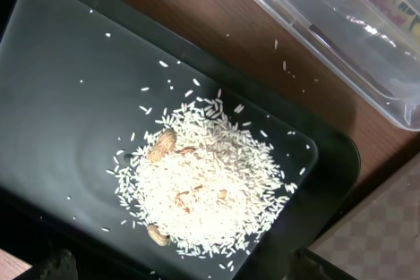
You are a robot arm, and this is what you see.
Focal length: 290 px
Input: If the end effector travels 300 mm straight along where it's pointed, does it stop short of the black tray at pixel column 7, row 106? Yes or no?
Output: no
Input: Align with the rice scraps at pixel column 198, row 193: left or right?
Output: The answer is right.
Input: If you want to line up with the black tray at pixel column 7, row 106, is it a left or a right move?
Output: Left, that's it.
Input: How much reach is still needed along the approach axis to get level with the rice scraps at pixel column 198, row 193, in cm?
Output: 11.5 cm in the pointing direction.
